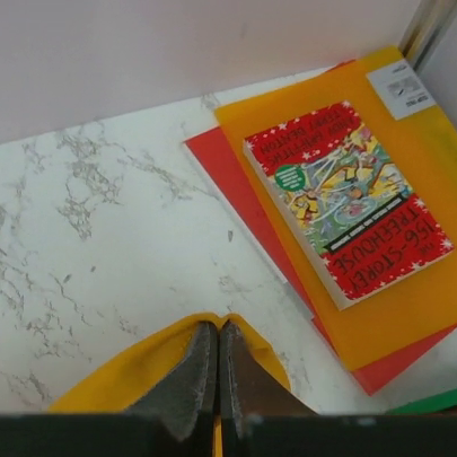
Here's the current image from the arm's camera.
approx. length of the bright comic book (metres): 0.20
